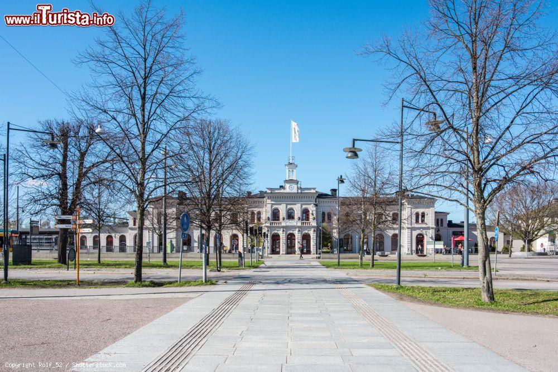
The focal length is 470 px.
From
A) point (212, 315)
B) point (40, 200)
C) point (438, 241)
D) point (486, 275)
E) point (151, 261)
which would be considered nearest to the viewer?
point (212, 315)

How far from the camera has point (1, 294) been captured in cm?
1659

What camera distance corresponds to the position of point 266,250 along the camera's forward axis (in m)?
78.9

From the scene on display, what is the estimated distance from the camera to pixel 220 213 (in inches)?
1235

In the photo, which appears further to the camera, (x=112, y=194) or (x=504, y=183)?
(x=112, y=194)

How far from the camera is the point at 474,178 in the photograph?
13.9 meters

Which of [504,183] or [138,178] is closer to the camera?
[504,183]

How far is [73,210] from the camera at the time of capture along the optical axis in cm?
3375

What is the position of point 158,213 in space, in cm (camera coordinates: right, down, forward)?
(-1250, 290, 4869)

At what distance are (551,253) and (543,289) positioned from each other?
224 ft

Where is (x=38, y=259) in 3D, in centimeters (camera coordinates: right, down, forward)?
(-2589, 786, 5038)

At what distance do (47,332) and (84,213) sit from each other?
3180cm

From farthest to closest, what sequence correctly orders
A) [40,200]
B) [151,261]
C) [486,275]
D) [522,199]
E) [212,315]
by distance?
[151,261], [40,200], [522,199], [486,275], [212,315]

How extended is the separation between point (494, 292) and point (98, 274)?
21.7 meters

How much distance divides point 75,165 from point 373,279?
23.8 metres

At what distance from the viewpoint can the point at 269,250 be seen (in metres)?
79.8

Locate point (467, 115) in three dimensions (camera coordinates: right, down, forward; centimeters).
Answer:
(568, -214, 1413)

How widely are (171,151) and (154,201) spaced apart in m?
2.15

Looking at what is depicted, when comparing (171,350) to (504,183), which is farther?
(504,183)

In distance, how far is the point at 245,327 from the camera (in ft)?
32.6

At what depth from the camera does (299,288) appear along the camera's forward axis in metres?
19.3

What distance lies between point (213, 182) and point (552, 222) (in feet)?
201

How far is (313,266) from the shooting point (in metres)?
39.2
